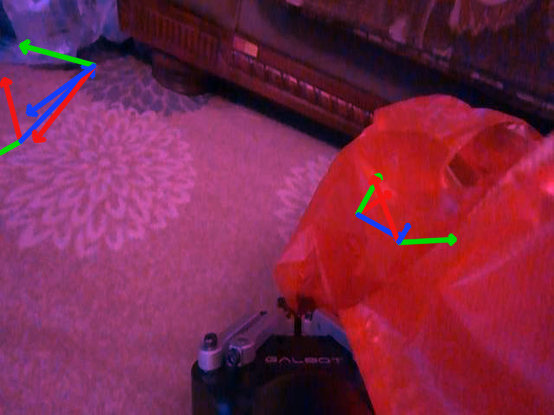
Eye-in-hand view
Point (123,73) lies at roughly 0.707 meters from the camera.
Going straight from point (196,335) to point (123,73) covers 0.573 meters.
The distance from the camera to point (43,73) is 0.619 meters.
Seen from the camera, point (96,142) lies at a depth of 0.546 meters.
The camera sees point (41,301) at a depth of 0.357 meters.
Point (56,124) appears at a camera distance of 0.543 meters.
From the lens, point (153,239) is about 0.459 meters away.
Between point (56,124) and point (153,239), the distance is 0.291 meters.
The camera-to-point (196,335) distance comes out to 0.391 meters.
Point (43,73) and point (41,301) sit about 0.464 meters from each other.
